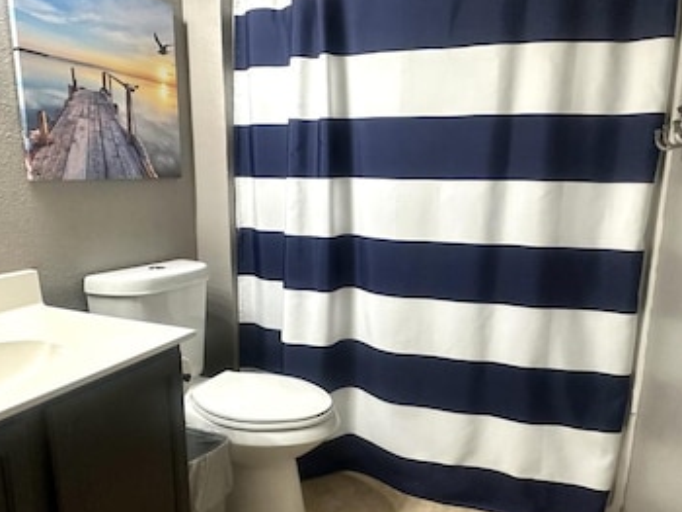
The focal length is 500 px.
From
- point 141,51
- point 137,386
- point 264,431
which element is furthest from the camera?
point 141,51

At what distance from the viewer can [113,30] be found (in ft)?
5.18

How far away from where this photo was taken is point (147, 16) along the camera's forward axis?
5.53 feet

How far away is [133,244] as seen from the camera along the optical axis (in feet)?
5.62

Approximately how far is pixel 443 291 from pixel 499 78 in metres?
0.68

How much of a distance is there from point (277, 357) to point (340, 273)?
0.44m

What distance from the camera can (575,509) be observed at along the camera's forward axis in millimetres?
1577

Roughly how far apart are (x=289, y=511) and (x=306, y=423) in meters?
0.41

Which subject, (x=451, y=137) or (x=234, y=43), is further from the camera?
(x=234, y=43)

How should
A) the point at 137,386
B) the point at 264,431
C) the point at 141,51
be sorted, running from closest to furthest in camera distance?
1. the point at 137,386
2. the point at 264,431
3. the point at 141,51

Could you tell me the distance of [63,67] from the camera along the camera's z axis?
1444mm

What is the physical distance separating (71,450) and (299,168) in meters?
1.12

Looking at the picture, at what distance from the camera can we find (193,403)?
1.50 metres

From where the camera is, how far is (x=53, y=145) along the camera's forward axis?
56.5 inches

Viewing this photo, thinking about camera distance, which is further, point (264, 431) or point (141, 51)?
point (141, 51)

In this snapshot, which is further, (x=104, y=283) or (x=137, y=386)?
(x=104, y=283)

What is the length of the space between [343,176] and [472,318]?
66 centimetres

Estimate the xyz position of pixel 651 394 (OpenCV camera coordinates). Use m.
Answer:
(0.87, 0.39, 1.34)

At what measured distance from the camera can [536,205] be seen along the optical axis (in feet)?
4.92

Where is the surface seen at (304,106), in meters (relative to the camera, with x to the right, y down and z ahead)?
(-0.12, -0.50, 1.74)

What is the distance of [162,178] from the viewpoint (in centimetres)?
179

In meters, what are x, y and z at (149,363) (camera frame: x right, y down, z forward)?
(-0.42, 0.24, 1.11)

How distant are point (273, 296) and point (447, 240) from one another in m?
0.71
